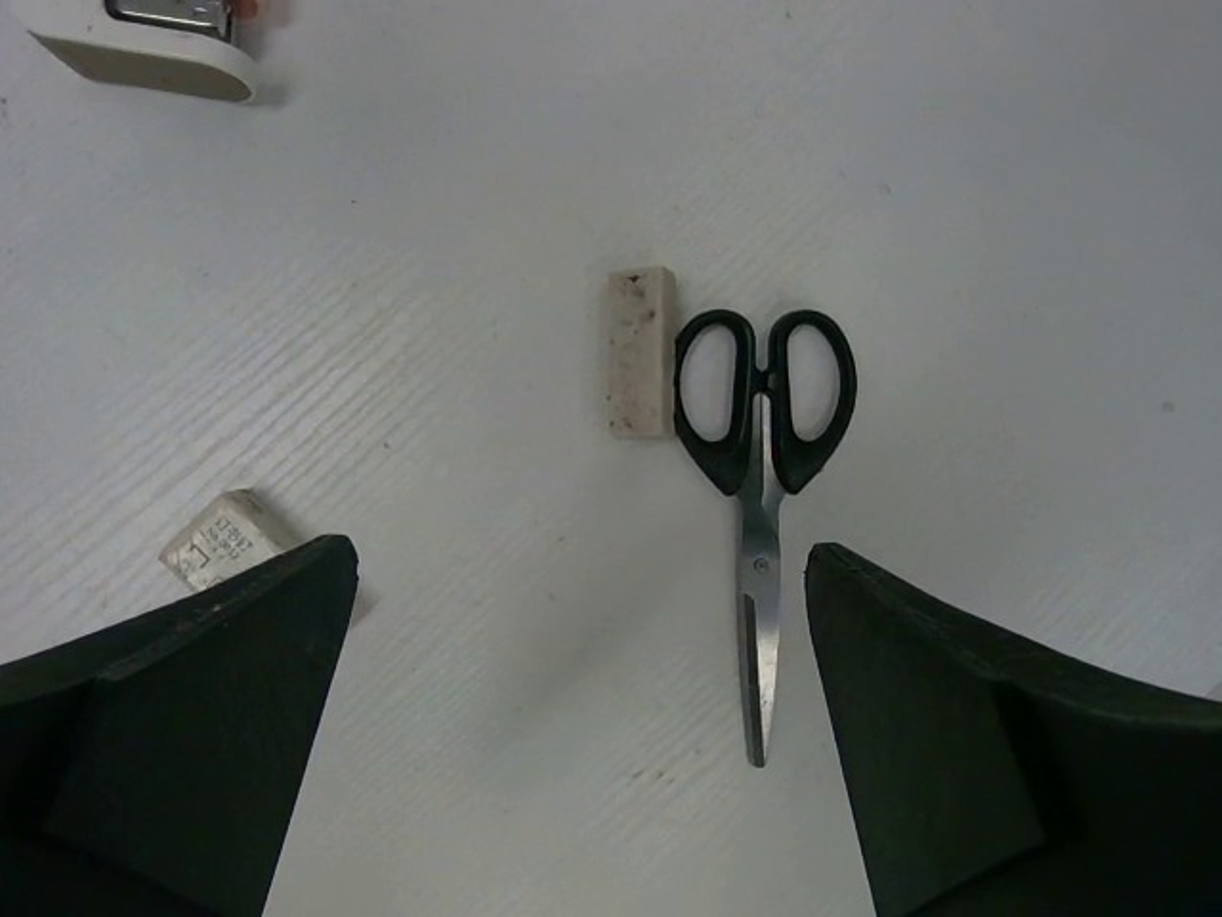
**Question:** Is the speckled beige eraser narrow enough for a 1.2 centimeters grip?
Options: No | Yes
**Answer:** No

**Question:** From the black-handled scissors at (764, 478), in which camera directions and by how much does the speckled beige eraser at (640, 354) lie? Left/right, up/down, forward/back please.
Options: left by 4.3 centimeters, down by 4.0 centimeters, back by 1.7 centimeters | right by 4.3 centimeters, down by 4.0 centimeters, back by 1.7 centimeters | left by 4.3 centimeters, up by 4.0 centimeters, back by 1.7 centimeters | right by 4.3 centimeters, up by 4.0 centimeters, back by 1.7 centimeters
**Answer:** left by 4.3 centimeters, up by 4.0 centimeters, back by 1.7 centimeters

